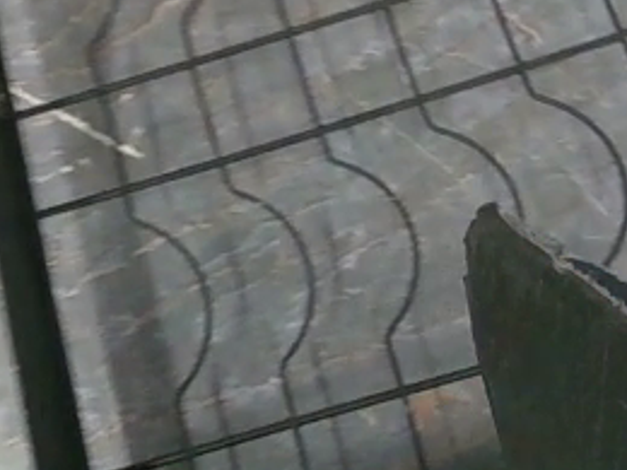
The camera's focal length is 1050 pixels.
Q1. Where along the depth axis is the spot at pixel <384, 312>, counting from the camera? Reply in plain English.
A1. Looks like 34.7 centimeters.

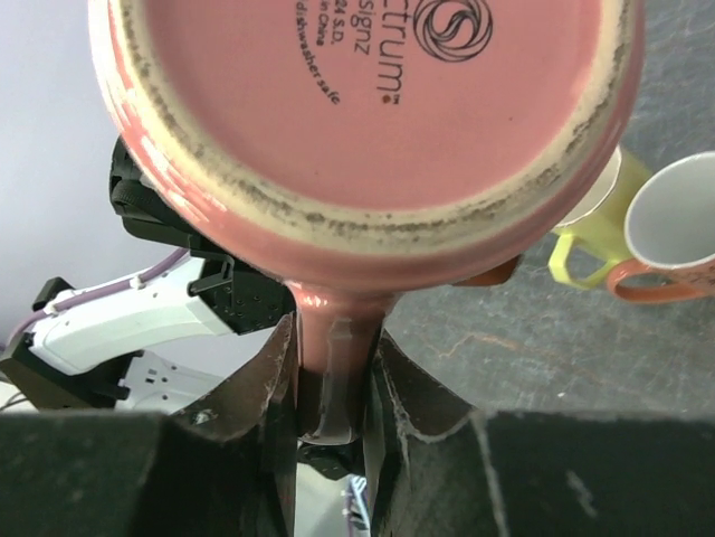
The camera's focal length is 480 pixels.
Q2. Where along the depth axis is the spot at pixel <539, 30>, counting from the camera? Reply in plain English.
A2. Looks like 7.1 centimeters.

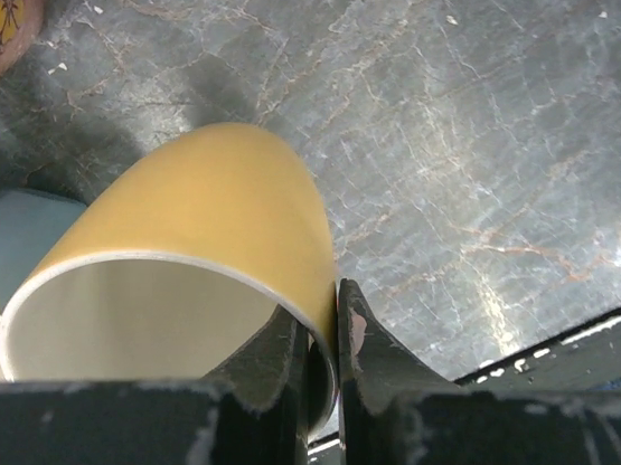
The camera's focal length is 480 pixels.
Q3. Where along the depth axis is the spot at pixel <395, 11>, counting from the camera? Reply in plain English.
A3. Looks like 22.9 centimeters.

